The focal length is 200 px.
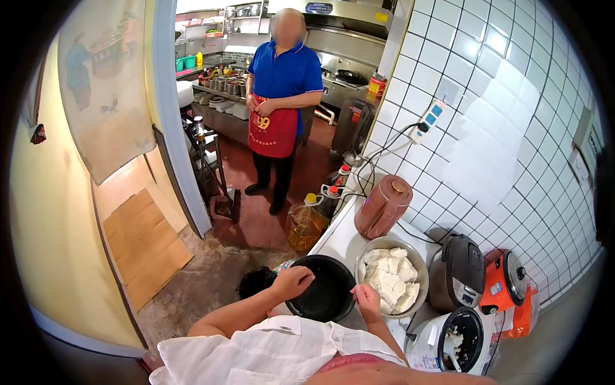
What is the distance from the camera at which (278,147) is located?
1.31m

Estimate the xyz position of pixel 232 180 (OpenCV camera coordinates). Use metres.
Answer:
(-0.779, -0.163, 1.891)

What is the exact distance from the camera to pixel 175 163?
36.22 inches

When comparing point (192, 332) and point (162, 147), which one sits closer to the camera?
point (192, 332)

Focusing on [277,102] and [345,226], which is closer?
[345,226]

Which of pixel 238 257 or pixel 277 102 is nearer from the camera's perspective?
pixel 277 102

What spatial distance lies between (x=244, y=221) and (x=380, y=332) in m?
1.43

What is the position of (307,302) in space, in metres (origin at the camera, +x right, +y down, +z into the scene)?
(-0.007, 0.326, 0.544)

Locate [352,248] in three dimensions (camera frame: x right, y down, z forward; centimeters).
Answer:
(16.5, 20.0, 72.4)

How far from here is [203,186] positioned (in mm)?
1426

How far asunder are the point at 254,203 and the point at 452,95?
5.513ft

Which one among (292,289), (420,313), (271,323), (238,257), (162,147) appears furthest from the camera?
(238,257)

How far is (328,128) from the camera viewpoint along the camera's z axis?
8.751ft

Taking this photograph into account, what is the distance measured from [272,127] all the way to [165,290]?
1.50 meters

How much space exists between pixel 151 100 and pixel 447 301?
5.195 ft

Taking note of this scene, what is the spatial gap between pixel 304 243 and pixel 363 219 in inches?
31.36

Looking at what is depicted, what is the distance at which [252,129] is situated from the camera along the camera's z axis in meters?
1.24

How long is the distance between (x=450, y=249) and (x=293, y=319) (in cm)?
61.8

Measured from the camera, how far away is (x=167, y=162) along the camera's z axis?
3.076 feet

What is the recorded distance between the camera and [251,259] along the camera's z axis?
4.535ft

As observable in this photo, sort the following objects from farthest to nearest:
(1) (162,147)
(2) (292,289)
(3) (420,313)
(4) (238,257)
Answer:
(4) (238,257) > (1) (162,147) > (3) (420,313) > (2) (292,289)

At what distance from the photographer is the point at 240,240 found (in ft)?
4.79

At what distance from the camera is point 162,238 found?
143.7 centimetres
